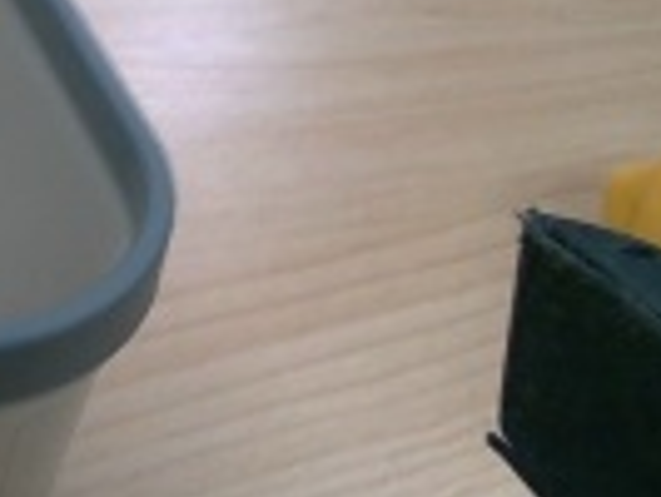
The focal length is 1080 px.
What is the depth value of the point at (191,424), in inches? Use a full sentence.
Measured from the camera, the point at (191,424) is 10.0 inches away.
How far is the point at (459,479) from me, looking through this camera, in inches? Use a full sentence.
The point at (459,479) sits 10.6 inches from the camera.
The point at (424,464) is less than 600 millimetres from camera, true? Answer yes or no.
yes
